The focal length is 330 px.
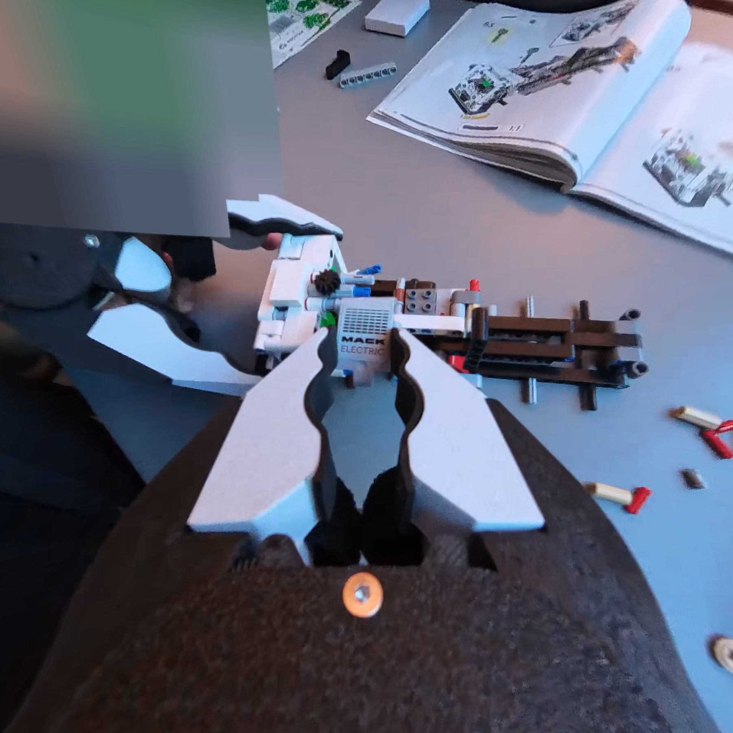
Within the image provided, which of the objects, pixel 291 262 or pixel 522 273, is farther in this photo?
pixel 522 273

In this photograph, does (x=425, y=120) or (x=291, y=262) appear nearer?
(x=291, y=262)

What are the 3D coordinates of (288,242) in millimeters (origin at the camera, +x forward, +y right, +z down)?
(185, -44, -70)

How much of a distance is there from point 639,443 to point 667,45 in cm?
30.5

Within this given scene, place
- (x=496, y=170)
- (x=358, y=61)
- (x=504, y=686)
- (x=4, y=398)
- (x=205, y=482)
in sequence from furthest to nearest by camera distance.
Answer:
(x=358, y=61), (x=496, y=170), (x=4, y=398), (x=205, y=482), (x=504, y=686)

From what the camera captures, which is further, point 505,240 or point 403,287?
point 505,240

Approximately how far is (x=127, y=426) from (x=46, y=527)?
72 millimetres

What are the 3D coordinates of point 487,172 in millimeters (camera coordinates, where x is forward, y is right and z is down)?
(260, 96, -155)

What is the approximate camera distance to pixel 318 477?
7.2 centimetres

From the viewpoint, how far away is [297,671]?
42 millimetres

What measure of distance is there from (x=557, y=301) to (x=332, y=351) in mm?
170

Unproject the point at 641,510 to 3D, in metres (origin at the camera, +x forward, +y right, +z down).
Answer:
(0.170, 0.144, 0.075)

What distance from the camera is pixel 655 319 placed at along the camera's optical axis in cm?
20.2

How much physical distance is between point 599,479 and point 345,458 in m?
0.142

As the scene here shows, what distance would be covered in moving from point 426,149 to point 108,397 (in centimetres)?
32.0

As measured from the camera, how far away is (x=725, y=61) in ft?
0.833

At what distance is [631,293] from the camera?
0.688ft

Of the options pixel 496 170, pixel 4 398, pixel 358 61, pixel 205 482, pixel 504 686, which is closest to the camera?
pixel 504 686

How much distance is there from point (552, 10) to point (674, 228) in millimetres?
257

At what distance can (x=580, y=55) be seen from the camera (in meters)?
0.258

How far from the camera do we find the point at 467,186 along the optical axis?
259 millimetres

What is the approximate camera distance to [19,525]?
0.164 meters

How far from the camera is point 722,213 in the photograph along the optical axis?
215mm
